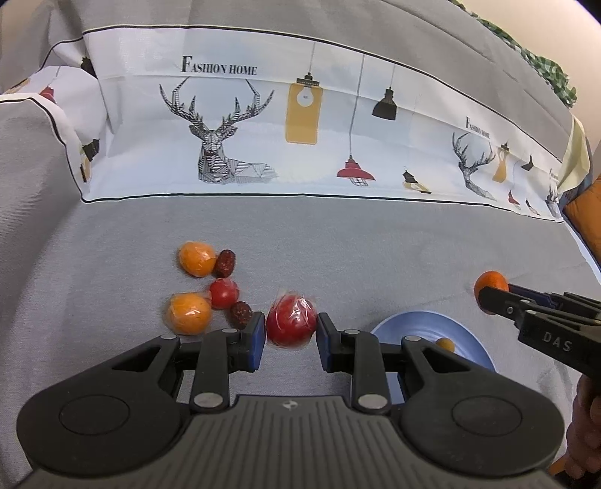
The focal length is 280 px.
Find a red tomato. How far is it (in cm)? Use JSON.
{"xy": [224, 289], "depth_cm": 25.6}
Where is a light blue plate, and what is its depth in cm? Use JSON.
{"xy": [428, 325], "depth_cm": 28.8}
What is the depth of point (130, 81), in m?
0.315
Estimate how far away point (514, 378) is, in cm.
26.5
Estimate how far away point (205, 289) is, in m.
0.276
